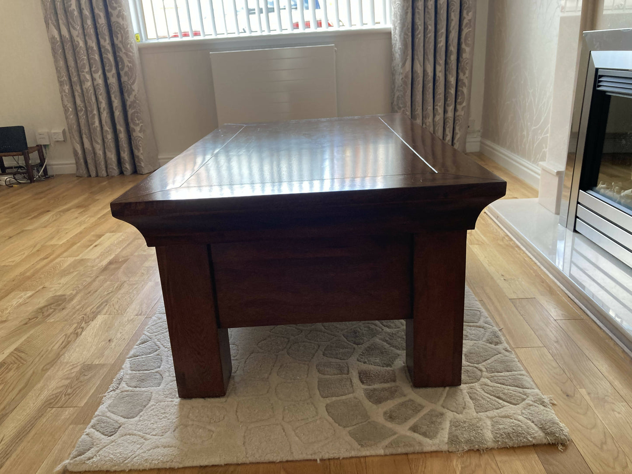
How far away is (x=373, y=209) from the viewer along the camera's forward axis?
0.92 m

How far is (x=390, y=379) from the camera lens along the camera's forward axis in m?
1.13

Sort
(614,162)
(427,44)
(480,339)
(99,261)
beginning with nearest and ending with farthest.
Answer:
(480,339), (614,162), (99,261), (427,44)

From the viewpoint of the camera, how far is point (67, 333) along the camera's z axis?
57.0 inches

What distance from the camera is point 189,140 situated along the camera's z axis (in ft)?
11.8

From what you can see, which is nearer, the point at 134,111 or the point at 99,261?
the point at 99,261

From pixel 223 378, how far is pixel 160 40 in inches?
119

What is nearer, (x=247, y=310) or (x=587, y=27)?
(x=247, y=310)

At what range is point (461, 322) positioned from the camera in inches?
41.3

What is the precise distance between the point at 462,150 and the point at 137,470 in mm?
3017

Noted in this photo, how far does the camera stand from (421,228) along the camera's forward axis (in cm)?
96

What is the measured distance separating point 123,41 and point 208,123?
742mm

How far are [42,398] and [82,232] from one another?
1338mm

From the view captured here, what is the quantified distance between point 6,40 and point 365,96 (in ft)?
8.16

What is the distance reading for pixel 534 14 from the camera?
258 cm

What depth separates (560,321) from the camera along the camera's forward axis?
1.35 meters

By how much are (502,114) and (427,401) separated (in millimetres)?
2535

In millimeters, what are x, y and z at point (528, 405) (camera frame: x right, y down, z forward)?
(439, 348, 1018)

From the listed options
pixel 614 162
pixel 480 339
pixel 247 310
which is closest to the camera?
pixel 247 310

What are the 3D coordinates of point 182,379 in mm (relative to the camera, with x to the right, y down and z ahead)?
(-296, 315, 1094)

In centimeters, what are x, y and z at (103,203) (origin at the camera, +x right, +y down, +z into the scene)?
(-121, -19, 282)

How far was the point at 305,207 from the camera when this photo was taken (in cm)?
91

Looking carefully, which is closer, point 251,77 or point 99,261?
point 99,261
